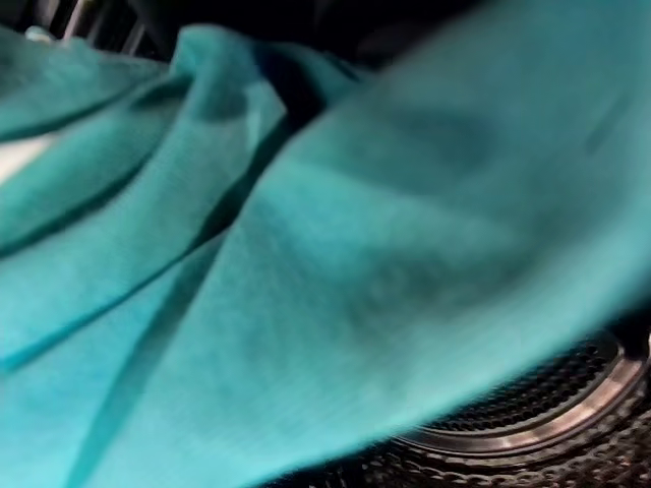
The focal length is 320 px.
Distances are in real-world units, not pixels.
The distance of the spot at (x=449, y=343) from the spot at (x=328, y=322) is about 0.023 meters.
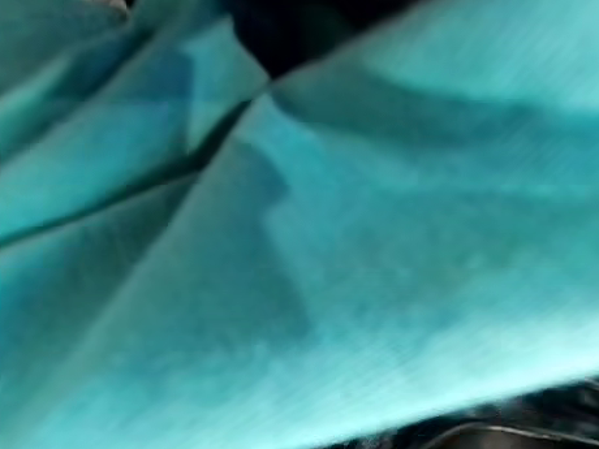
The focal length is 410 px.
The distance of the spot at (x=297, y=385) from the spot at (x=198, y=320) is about 0.017 meters.
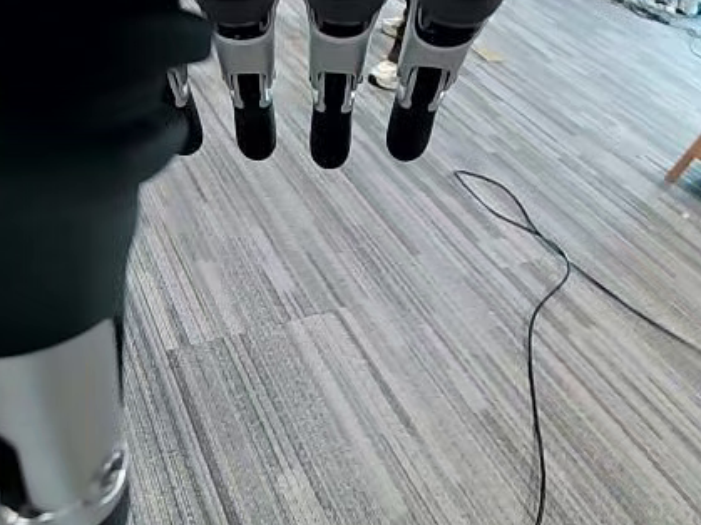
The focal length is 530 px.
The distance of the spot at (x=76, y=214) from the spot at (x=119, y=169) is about 0.006 meters.
